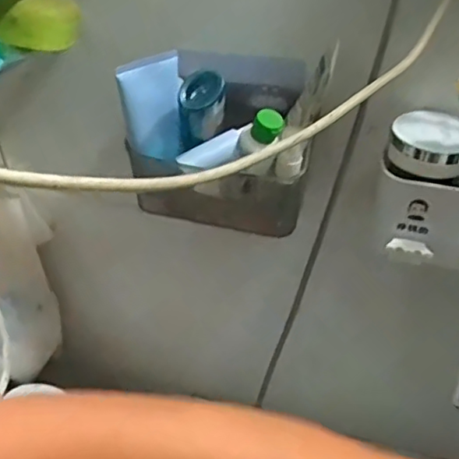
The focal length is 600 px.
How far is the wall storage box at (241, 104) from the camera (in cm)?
56.3
